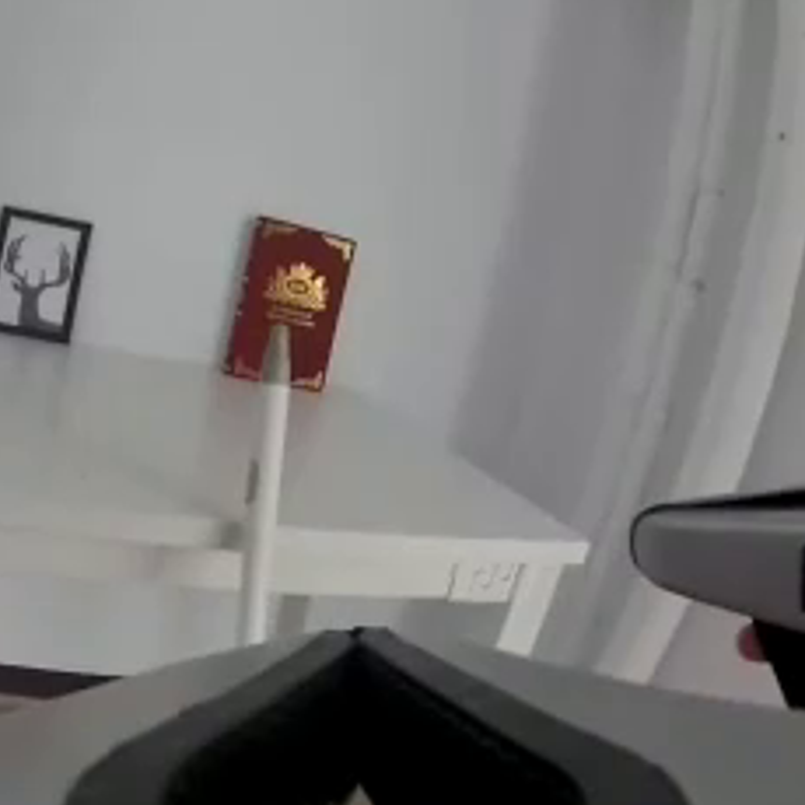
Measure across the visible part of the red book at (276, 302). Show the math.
Physical size ≈ 16.6 cm
Endpoints: (241, 294), (336, 316)
Size in the image = √((336 - 241)² + (316 - 294)²) = 98 px
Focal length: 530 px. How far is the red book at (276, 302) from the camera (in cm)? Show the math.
Distance = focal length · physical size / size in the image = 530 · 16.6 / 98 = 89.8 cm
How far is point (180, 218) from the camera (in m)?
0.832
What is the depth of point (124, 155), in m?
0.788
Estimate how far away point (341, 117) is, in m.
0.878
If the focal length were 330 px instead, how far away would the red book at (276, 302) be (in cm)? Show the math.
Distance = focal length · physical size / size in the image = 330 · 16.6 / 98 = 55.9 cm
